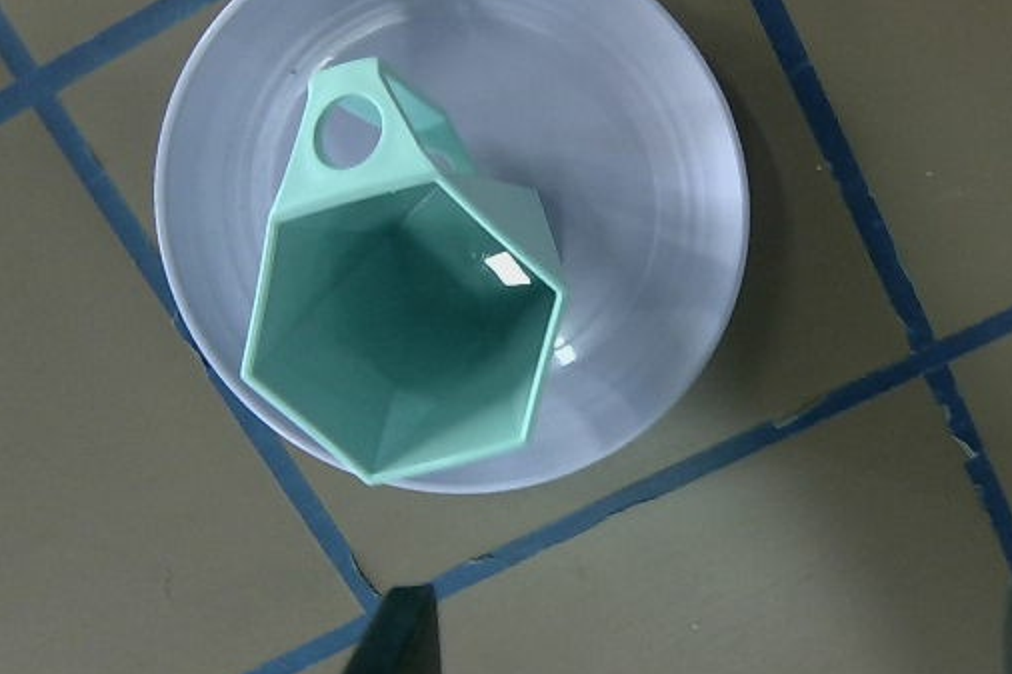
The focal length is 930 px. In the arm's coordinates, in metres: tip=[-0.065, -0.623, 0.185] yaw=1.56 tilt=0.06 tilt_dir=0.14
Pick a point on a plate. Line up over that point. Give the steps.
Plate: pixel (573, 87)
Going straight down, the gripper lands at: (676, 344)
Offset right in the picture ≈ -0.036 m
Offset up in the picture ≈ 0.092 m
Picture right, in the arm's axes = (cos(yaw), sin(yaw)) = (cos(1.56), sin(1.56)) = (0.011, 1.000)
Picture up, in the arm's axes = (-sin(yaw), cos(yaw)) = (-1.000, 0.011)
Move = offset right · picture right + offset up · picture up = -0.036 · (0.011, 1.000) + 0.092 · (-1.000, 0.011) = (-0.092, -0.035) m
New position = tip + move = (-0.065, -0.623) + (-0.092, -0.035) = (-0.157, -0.658) m
Distance to move = √((-0.092)² + (-0.035)²) = 0.098 m
Lined up already (within 0.02 m)? 0.098 ≥ 0.02, so no
